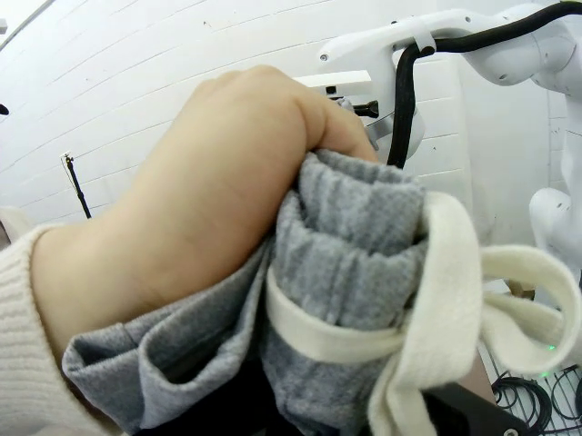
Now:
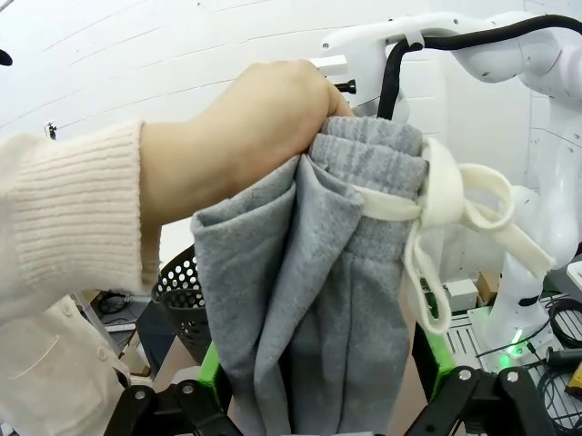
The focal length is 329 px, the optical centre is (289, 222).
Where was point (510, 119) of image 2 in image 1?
[528, 112]
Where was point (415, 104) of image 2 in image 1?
[431, 106]
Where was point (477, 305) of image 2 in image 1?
hidden
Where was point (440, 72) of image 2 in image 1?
[454, 70]
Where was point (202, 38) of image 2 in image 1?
[210, 58]
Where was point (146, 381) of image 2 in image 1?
hidden
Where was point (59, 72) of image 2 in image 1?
[69, 102]
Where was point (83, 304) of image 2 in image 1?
hidden
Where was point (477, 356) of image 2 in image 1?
hidden
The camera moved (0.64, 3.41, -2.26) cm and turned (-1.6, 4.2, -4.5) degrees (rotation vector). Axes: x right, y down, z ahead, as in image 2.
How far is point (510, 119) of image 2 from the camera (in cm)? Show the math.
In image 1: (528, 112)
Lens distortion: too large to triangulate
Depth by eye ≈ 143.5 cm
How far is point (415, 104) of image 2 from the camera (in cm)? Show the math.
In image 1: (431, 106)
Lens distortion: too large to triangulate
Depth by eye ≈ 150.0 cm
